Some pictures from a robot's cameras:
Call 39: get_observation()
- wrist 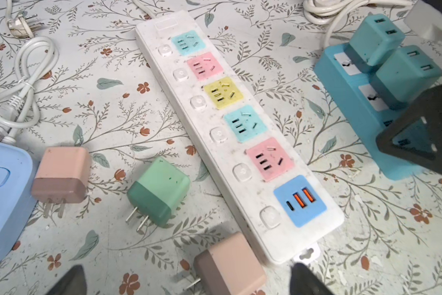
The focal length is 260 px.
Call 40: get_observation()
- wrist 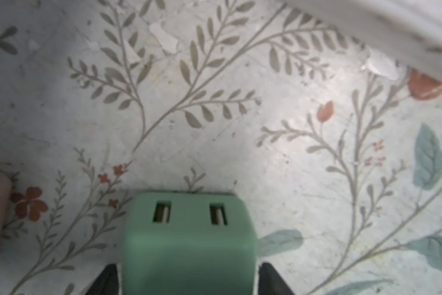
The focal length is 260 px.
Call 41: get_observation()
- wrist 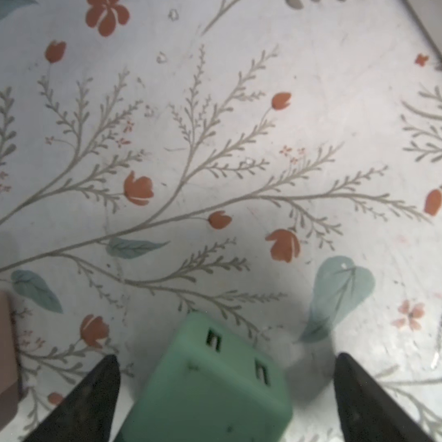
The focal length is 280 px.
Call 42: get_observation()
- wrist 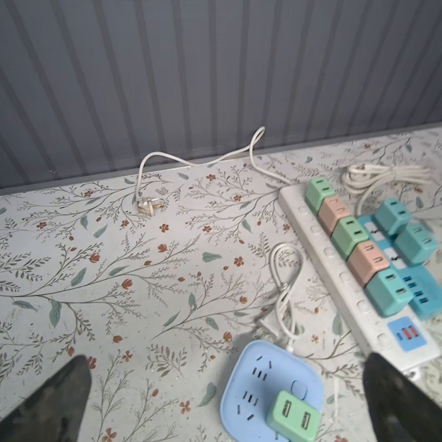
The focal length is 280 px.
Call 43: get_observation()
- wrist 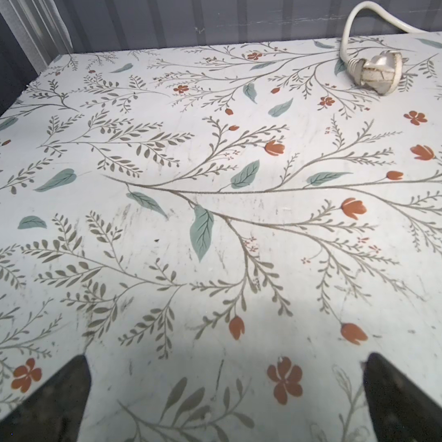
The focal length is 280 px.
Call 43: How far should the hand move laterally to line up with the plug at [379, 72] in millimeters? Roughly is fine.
right 127
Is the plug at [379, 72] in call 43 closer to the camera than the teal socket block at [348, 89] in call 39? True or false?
True.
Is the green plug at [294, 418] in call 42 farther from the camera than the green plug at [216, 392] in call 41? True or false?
True.
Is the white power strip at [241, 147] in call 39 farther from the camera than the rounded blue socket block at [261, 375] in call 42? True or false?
False.
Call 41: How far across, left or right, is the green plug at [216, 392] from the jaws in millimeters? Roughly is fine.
left 2
